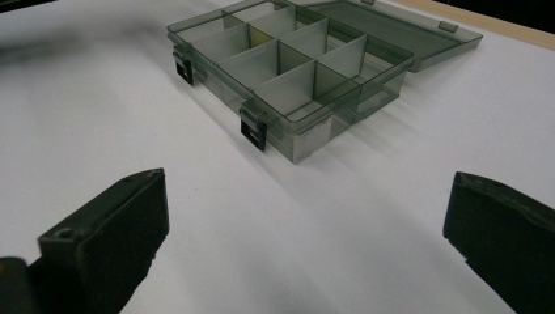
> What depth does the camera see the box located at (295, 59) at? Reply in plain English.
The z-distance from the camera to the box located at (295, 59) is 24.6 cm.
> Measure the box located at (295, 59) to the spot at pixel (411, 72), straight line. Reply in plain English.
Measured point to point, the box located at (295, 59) and the spot at pixel (411, 72) are 10.7 cm apart.
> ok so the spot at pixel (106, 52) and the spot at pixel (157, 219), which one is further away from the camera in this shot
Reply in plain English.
As for the spot at pixel (106, 52) and the spot at pixel (157, 219), the farther away is the spot at pixel (106, 52).
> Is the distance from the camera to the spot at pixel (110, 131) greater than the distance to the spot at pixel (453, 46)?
No
